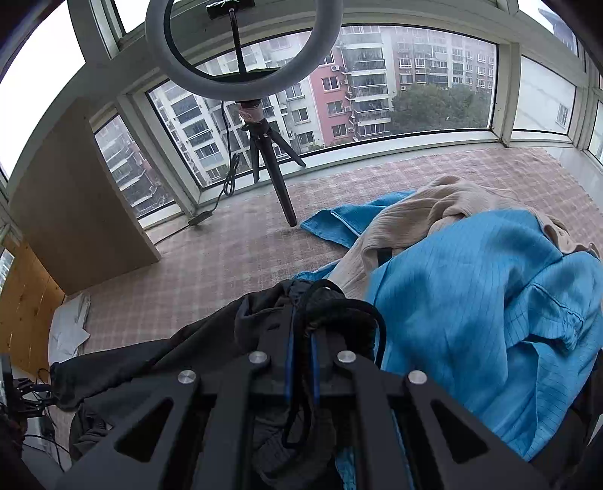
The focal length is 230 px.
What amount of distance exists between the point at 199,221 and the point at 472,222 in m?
0.465

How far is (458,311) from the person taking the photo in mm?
114

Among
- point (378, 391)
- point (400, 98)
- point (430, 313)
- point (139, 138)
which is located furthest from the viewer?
point (400, 98)

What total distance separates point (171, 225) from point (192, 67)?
374 millimetres

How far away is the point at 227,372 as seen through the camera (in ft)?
0.218

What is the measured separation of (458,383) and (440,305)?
0.178 feet

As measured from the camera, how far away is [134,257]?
0.415m

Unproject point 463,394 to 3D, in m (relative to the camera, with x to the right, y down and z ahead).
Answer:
(0.098, 0.088, 0.092)

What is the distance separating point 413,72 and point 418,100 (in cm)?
7.1

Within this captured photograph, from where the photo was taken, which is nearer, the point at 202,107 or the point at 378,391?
the point at 378,391

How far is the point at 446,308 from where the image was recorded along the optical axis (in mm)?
123

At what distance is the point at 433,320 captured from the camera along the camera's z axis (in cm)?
13.0

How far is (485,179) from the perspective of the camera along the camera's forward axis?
1.159 feet

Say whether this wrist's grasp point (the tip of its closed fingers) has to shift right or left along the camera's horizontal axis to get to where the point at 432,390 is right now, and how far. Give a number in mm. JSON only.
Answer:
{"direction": "right", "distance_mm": 42}

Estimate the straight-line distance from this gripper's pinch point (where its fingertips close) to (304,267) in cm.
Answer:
20.5

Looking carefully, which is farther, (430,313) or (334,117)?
(334,117)

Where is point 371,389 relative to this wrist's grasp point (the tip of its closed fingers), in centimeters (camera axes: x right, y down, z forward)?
(2.0, 0.7, -7.0)

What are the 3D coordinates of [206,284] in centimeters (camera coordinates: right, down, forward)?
(-15.8, 5.9, 36.0)

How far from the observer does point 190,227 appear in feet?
1.534

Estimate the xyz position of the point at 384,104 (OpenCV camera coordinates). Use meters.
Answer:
(0.178, -0.311, 0.404)

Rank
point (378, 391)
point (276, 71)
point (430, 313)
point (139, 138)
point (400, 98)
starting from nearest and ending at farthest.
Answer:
1. point (378, 391)
2. point (430, 313)
3. point (276, 71)
4. point (139, 138)
5. point (400, 98)

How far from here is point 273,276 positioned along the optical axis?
0.338 m

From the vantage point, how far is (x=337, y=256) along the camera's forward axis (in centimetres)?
33.1

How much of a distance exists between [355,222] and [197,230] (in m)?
0.322

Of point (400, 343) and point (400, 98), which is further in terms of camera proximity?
point (400, 98)

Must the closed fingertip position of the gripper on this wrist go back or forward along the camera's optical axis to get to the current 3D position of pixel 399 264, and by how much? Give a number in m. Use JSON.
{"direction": "forward", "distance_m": 0.061}

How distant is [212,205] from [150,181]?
178 millimetres
